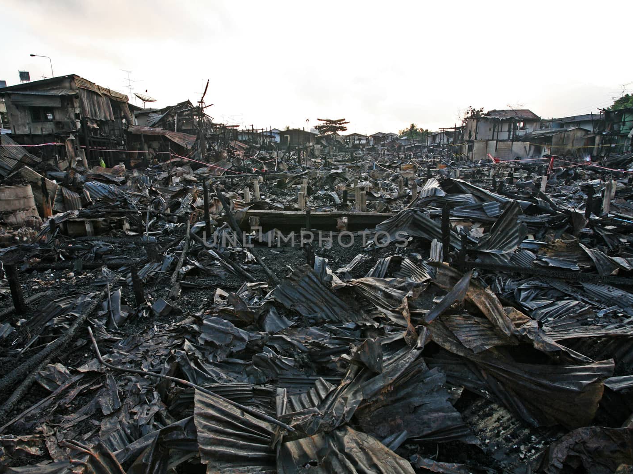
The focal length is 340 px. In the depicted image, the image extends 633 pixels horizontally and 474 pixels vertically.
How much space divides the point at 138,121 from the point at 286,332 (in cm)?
3541

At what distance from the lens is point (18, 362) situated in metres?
3.73

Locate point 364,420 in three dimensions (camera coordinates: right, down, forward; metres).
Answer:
(0.35, 1.36, 2.51)

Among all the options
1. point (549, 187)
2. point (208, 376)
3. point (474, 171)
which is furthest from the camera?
point (474, 171)

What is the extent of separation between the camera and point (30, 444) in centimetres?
263

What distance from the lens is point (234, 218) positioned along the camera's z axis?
27.7 feet

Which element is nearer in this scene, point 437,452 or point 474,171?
point 437,452

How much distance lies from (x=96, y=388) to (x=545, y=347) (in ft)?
13.5

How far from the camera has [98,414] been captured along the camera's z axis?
2974 millimetres

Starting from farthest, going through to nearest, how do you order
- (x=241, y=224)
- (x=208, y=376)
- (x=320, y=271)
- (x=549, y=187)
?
(x=549, y=187) > (x=241, y=224) > (x=320, y=271) > (x=208, y=376)

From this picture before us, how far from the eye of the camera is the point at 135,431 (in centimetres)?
269

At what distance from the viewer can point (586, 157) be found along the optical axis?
92.3 feet

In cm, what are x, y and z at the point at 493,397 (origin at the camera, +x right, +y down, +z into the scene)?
(143, 131, 278)

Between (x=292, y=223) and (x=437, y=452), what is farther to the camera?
(x=292, y=223)

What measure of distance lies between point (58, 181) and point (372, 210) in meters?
11.7

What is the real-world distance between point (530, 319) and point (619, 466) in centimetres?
148

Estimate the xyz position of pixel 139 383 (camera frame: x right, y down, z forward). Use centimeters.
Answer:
(-176, 145, 325)

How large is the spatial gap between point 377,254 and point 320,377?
4.10 meters

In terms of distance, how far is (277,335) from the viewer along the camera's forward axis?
3.76 meters

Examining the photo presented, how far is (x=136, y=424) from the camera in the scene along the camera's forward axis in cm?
276

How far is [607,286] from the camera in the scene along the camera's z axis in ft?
14.9

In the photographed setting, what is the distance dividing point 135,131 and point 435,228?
25981mm

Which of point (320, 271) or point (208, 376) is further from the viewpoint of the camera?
point (320, 271)
